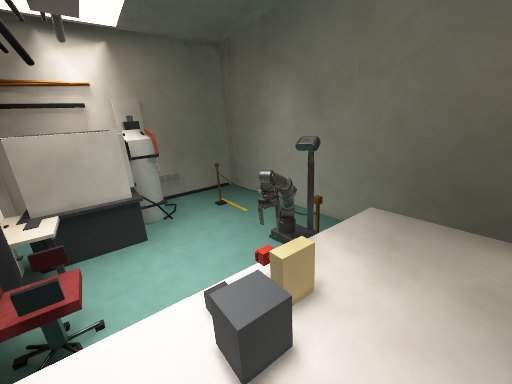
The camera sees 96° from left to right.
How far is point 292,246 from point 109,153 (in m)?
3.198

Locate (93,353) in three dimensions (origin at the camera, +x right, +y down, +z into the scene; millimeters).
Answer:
(-673, 669, 950)

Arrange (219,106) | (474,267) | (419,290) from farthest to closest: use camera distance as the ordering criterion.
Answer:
1. (219,106)
2. (474,267)
3. (419,290)

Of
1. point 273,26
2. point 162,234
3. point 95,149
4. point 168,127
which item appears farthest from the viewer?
point 168,127

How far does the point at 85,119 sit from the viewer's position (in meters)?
4.457

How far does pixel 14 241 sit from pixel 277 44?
185.18 inches

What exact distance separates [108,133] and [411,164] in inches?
159.71

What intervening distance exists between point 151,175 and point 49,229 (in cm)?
182.8

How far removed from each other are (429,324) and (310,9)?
4.265 meters

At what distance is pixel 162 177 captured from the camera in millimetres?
5530

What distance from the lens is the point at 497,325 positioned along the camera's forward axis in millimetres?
958

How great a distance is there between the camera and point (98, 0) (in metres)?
3.293

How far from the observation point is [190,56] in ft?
17.686

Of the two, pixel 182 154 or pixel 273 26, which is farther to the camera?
pixel 182 154

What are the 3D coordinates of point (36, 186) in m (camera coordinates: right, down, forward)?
(-2.731, -0.068, 2.854)

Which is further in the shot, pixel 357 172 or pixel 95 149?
pixel 357 172

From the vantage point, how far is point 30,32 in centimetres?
383.2

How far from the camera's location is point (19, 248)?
3711mm

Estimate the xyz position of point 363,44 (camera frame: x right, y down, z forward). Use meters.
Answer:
(1.431, -1.964, 3.054)

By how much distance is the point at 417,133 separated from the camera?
2.787 metres

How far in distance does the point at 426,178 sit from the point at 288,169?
2.423m

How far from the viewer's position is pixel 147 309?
2291 millimetres

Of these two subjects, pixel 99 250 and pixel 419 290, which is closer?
pixel 419 290
